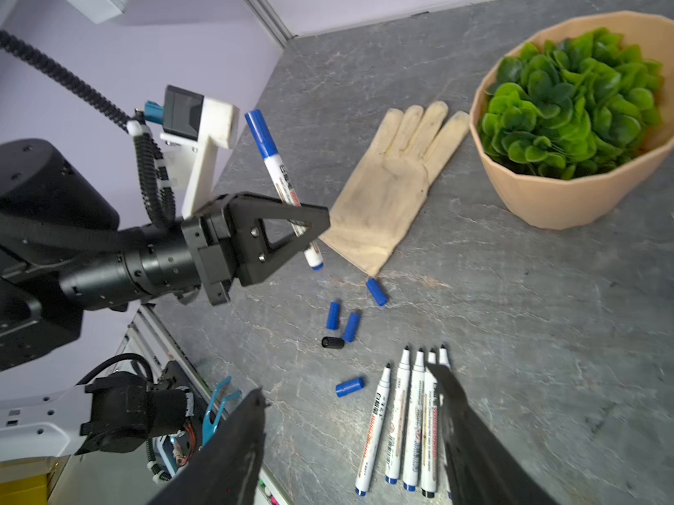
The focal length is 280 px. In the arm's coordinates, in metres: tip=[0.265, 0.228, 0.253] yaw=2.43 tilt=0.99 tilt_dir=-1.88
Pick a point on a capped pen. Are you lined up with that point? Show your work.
Capped pen: pixel (278, 171)
Going straight down, the gripper lands at: (472, 384)
Error right in the image ≈ -0.093 m
Error up in the image ≈ 0.154 m
Image right, in the arm's axes = (cos(yaw), sin(yaw)) = (cos(2.43), sin(2.43)) = (-0.757, 0.653)
Image up, in the arm's axes = (-sin(yaw), cos(yaw)) = (-0.653, -0.757)
Move = error right · image right + error up · image up = -0.093 · (-0.757, 0.653) + 0.154 · (-0.653, -0.757) = (-0.030, -0.177) m
Goal = tip + move = (0.265, 0.228) + (-0.030, -0.177) = (0.235, 0.051) m
Length of the move = √((-0.030)² + (-0.177)²) = 0.180 m
Lined up (within 0.02 m)? 0.180 ≥ 0.02, so no
